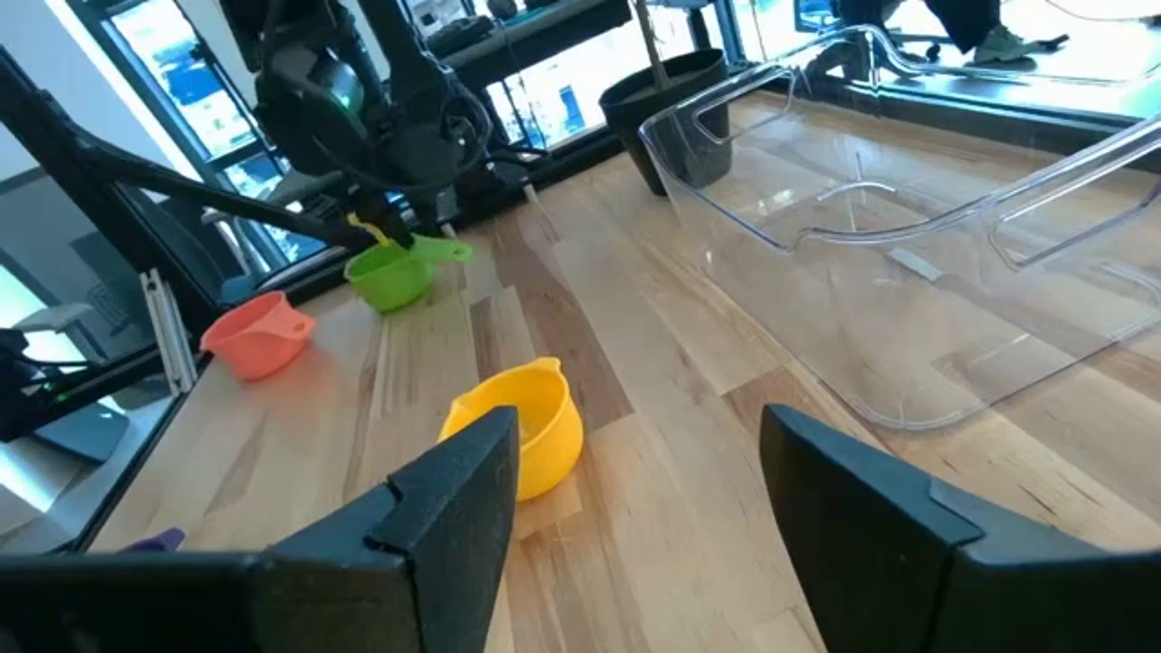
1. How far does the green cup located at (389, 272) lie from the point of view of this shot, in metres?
0.556 m
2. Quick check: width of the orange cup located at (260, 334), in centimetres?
8.1 cm
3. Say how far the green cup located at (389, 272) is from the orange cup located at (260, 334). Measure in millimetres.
134 mm
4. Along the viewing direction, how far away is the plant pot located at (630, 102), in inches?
19.6 in
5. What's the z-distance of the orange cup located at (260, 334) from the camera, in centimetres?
54.9 cm
